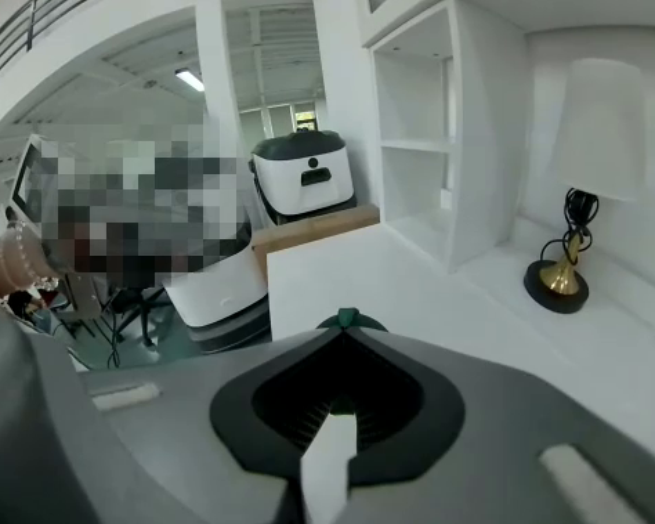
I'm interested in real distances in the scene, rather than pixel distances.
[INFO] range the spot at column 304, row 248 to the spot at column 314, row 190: 0.582 meters
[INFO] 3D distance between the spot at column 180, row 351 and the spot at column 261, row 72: 4.378 meters
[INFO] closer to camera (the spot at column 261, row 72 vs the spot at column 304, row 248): The spot at column 304, row 248
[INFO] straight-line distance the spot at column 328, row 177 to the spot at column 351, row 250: 0.668 meters
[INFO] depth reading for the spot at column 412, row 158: 0.517 meters
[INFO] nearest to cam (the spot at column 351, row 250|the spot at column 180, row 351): The spot at column 351, row 250
